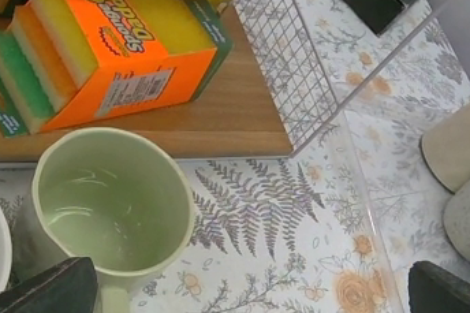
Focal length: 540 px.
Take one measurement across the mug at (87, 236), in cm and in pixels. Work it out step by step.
True size ≈ 7.4 cm
Opposite edges: (24, 202), (157, 275)
Apparent size = √((157 - 24)² + (275 - 202)²) = 152 px
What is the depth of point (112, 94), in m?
0.358
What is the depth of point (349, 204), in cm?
50.6
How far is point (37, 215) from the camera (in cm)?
25.4
